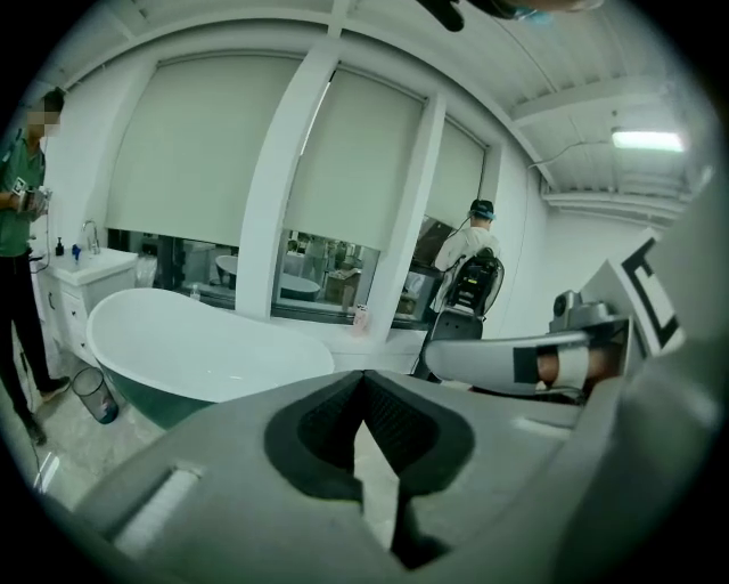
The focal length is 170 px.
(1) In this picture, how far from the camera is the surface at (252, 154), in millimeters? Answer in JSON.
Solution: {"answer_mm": 840}
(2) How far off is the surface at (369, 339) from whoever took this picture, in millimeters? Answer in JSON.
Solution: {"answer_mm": 1382}
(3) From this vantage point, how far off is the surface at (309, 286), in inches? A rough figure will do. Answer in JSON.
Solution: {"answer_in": 61}
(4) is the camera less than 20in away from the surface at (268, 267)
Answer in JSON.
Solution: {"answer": false}
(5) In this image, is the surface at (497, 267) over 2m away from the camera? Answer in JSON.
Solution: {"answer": false}
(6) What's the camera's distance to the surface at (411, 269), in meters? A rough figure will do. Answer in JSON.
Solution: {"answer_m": 1.54}
